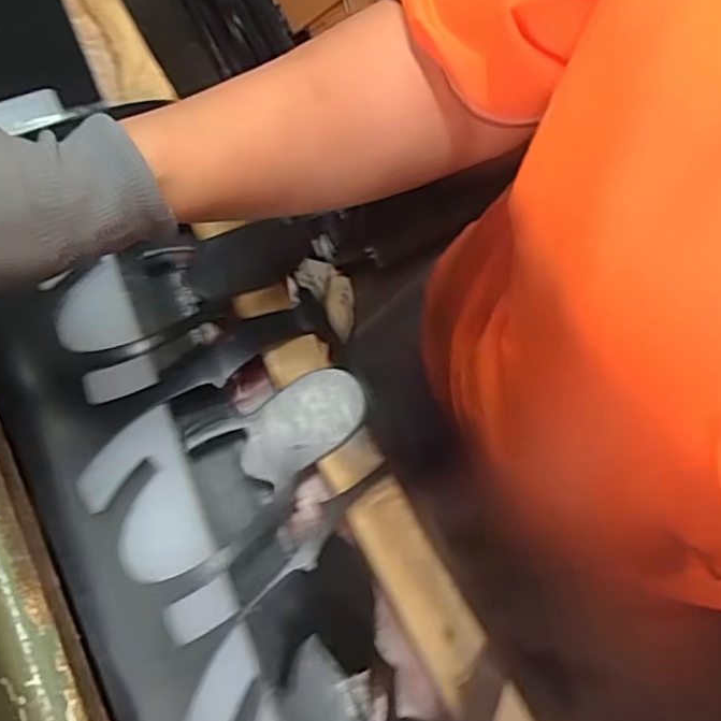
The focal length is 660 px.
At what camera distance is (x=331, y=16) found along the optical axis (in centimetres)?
80.6

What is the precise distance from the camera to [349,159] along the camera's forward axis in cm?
30.1

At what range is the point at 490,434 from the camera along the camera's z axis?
1.430 ft

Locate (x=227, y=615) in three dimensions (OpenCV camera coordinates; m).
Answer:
(-0.066, 0.126, 0.335)

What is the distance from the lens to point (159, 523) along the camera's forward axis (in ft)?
1.14

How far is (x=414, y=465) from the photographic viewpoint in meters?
0.66

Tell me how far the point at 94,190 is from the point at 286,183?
0.281 ft

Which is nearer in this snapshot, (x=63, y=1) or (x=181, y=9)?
(x=63, y=1)

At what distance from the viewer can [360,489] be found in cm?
36.2

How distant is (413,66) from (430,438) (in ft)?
1.39

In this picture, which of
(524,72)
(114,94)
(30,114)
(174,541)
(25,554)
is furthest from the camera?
(114,94)

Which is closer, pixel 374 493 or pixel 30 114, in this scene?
pixel 374 493

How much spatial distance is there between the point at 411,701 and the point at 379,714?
0.02m

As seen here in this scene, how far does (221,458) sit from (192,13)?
56.63 inches

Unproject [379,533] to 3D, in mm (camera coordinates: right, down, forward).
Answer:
(10, 92, 361)

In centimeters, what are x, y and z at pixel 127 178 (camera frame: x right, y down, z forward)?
(-8.8, -6.9, 24.0)

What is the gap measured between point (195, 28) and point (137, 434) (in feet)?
4.80

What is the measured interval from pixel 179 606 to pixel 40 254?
196 millimetres

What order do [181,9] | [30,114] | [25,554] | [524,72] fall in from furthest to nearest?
[181,9] → [30,114] → [25,554] → [524,72]

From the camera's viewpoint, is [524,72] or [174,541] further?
[174,541]

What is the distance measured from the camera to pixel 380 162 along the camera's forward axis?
31.3 centimetres

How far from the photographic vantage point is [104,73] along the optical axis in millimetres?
473

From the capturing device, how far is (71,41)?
0.49 metres
